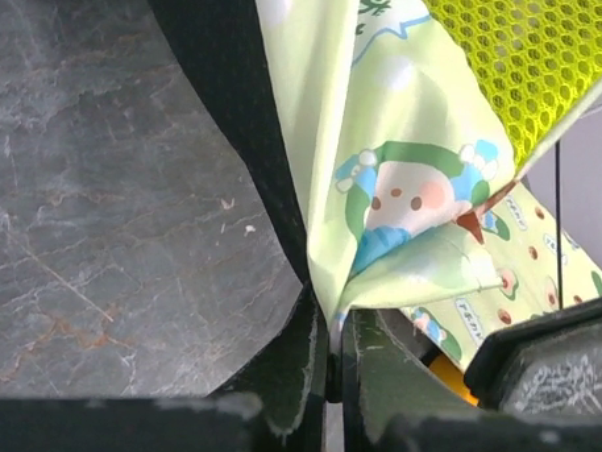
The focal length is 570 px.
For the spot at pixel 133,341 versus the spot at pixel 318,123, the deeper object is the spot at pixel 133,341.
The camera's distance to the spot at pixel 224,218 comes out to 40.8 cm.
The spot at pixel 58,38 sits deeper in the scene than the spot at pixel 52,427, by 32.7 cm.
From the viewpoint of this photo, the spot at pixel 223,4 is 12.6 cm away.
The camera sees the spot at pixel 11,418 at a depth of 3.5 cm.
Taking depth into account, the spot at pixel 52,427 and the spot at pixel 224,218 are 37.6 cm apart.
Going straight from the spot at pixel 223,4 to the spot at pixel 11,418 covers 10.9 cm.
